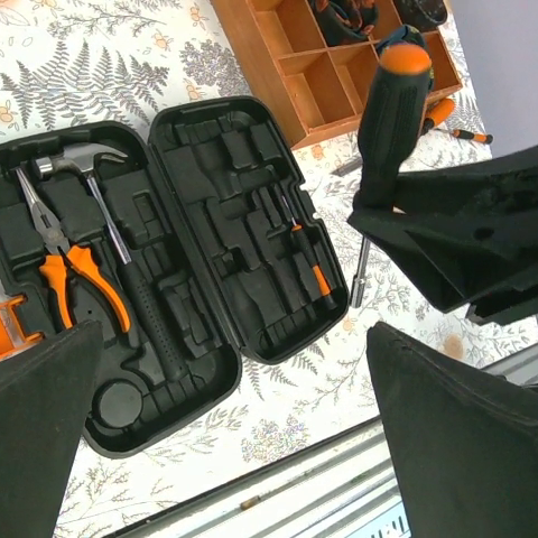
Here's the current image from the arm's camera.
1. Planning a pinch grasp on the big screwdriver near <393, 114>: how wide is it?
2.9 centimetres
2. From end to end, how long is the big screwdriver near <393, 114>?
8.7 centimetres
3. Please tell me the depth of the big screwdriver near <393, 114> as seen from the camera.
20.2 centimetres
